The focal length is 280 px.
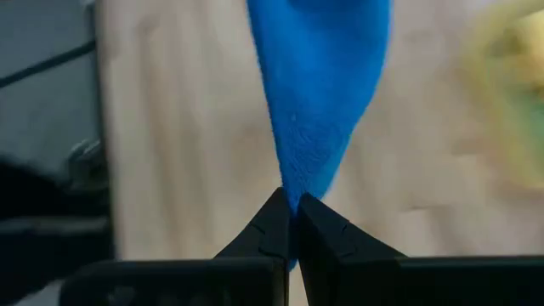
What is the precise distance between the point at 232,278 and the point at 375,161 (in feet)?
1.042

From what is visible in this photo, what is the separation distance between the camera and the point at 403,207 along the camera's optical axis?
0.308 metres

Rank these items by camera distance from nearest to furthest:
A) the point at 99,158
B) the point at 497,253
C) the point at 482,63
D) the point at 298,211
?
the point at 298,211 → the point at 497,253 → the point at 482,63 → the point at 99,158

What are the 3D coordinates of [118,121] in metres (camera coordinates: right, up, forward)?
(-0.229, 0.046, 0.417)

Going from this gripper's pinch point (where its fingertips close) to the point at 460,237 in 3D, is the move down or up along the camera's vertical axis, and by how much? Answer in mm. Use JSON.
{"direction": "down", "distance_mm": 71}

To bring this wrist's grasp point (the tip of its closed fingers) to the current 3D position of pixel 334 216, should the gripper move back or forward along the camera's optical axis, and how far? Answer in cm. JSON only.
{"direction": "back", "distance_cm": 3.0}

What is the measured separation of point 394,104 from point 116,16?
461 millimetres

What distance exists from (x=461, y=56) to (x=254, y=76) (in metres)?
0.255

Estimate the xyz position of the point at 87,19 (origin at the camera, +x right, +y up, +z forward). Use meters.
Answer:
(-0.322, 0.236, 0.486)

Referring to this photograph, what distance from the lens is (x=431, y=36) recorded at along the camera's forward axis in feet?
1.114

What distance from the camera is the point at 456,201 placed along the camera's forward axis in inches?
11.73

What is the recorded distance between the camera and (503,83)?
30.6cm

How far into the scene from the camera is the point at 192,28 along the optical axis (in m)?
0.422

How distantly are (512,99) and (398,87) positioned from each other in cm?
11.6

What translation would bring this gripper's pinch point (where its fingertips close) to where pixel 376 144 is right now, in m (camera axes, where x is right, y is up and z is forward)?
(0.115, 0.029, 0.219)

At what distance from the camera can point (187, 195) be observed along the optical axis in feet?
1.207

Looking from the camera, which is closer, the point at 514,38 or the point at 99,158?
the point at 514,38

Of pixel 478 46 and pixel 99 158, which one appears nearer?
pixel 478 46

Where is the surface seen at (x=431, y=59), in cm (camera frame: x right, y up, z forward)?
(19.5, 11.3, 33.4)

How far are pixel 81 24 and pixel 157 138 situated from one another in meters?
0.298

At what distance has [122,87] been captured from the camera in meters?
0.429

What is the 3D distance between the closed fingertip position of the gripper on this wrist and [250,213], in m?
0.245

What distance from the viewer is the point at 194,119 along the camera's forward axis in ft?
1.278

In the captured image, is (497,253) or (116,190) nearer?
(497,253)

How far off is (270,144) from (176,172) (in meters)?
0.136

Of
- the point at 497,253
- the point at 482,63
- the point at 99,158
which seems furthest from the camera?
the point at 99,158

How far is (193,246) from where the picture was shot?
0.352 m
